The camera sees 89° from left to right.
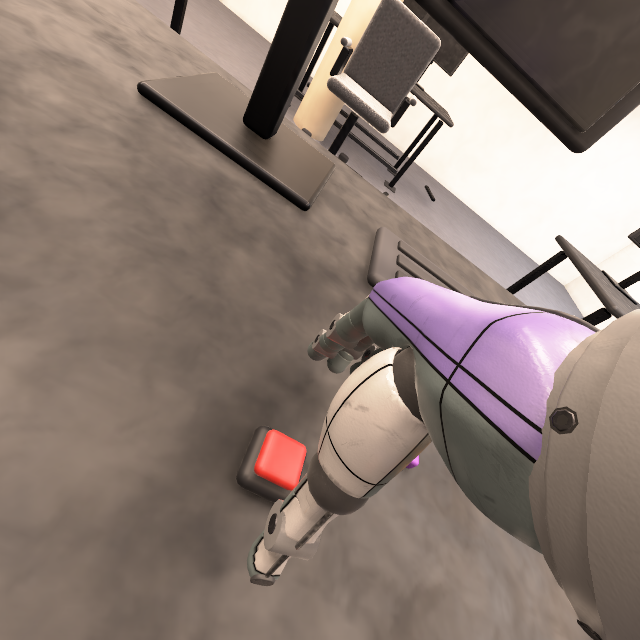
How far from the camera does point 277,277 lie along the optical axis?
0.955 ft

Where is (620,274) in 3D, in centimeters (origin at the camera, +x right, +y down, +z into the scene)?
(425.2, -64.4, 454.6)

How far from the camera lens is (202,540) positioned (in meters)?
0.15

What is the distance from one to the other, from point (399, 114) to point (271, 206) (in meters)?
2.28

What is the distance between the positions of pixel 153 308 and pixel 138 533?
0.12 metres

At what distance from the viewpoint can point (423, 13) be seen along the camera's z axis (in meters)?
2.72

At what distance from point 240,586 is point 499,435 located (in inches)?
6.05

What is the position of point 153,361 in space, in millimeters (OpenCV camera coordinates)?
(-97, 24, 187)

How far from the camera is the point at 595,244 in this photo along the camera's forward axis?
478.4 cm

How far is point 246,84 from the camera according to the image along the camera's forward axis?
8.973 ft

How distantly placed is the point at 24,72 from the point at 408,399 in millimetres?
400

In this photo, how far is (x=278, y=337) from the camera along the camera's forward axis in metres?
0.25

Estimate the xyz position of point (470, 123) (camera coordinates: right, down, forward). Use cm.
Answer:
(196.1, -256.1, 418.7)

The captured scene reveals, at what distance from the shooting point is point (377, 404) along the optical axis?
0.09 metres

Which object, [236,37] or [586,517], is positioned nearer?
[586,517]

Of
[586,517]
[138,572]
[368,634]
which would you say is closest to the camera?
[586,517]

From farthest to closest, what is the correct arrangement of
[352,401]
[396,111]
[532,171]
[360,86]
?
[532,171] > [360,86] > [396,111] > [352,401]

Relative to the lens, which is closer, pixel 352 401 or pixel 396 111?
pixel 352 401

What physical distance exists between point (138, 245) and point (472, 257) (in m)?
3.63

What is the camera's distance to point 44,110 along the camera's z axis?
25.6 cm

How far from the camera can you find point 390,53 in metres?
2.19

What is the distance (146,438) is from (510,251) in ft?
17.50

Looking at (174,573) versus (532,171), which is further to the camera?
(532,171)
